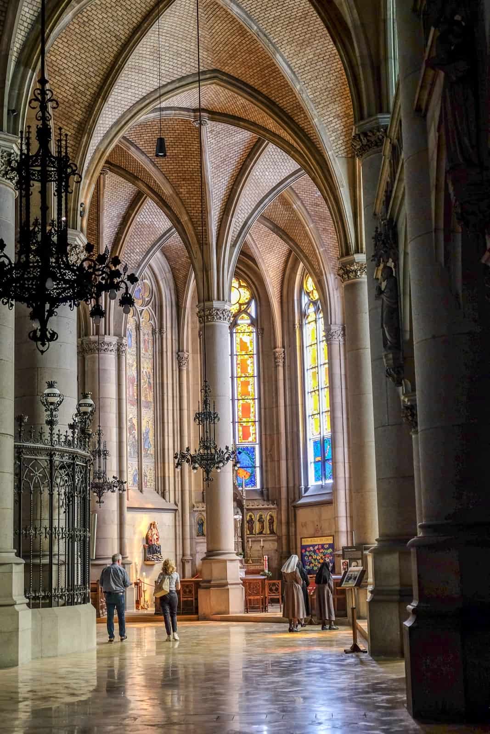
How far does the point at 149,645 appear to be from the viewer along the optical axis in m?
15.3

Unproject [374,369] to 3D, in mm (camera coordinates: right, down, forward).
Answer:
(1714, 40, 12836)

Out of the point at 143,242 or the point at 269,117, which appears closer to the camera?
the point at 269,117

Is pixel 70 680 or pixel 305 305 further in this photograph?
pixel 305 305

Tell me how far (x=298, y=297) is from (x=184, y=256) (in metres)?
3.94

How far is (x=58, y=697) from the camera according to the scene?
906cm

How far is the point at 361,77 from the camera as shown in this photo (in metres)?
13.5

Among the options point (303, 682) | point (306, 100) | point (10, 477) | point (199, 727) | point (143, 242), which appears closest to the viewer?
point (199, 727)

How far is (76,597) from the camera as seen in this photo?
14609 mm

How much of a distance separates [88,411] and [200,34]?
923 centimetres

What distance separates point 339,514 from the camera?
27.2 metres

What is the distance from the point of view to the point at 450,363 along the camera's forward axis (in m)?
7.43

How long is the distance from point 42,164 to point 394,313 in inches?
168

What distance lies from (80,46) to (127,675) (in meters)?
12.1

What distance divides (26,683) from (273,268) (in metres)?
22.3

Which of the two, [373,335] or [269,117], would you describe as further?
[269,117]

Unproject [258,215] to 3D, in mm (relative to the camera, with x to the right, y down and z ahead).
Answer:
(346, -3939, 25078)

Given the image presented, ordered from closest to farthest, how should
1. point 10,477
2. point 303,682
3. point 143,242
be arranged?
1. point 303,682
2. point 10,477
3. point 143,242

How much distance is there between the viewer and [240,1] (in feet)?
60.4

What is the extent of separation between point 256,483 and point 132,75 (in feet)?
49.7

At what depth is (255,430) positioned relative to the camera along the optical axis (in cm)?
3161

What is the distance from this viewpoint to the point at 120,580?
15.7m

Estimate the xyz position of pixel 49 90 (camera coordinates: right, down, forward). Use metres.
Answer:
(-2.30, -3.25, 11.34)
